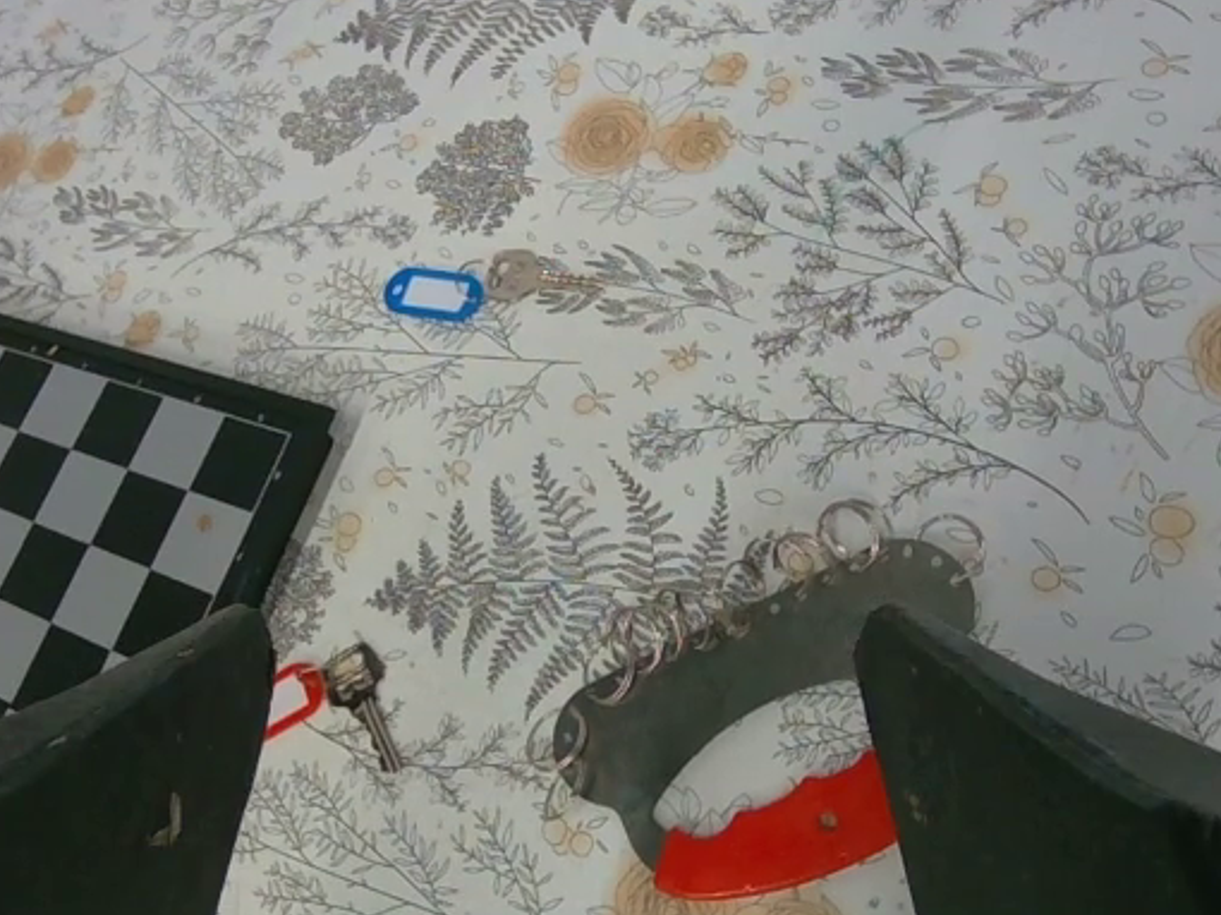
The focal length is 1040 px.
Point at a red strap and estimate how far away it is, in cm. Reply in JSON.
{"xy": [796, 839], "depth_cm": 32.7}
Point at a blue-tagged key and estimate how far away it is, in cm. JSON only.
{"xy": [429, 293], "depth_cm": 44.8}
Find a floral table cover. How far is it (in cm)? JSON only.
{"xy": [1057, 204], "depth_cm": 37.6}
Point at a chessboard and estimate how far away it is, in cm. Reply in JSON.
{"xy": [27, 492], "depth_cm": 45.7}
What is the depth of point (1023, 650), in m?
0.329
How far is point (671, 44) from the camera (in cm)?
45.7
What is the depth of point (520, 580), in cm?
39.2
